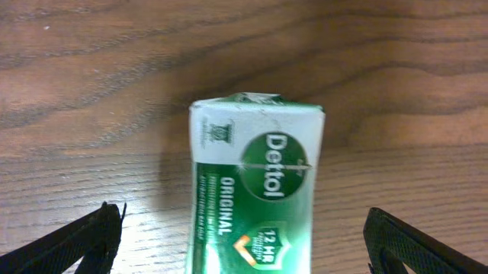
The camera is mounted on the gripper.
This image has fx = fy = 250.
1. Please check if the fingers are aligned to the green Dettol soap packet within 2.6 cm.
yes
